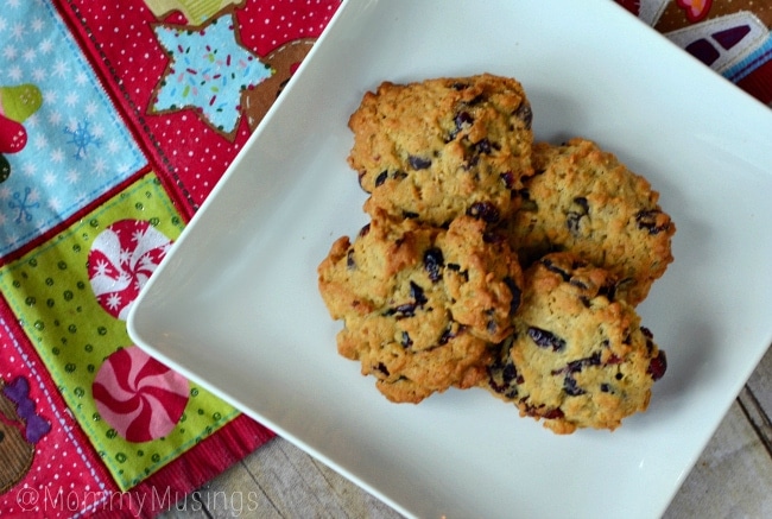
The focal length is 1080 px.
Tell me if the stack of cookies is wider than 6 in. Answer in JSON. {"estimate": false}
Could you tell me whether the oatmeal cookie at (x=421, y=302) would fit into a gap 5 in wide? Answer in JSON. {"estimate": true}
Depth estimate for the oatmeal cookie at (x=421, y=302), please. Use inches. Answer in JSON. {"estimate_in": 14.3}
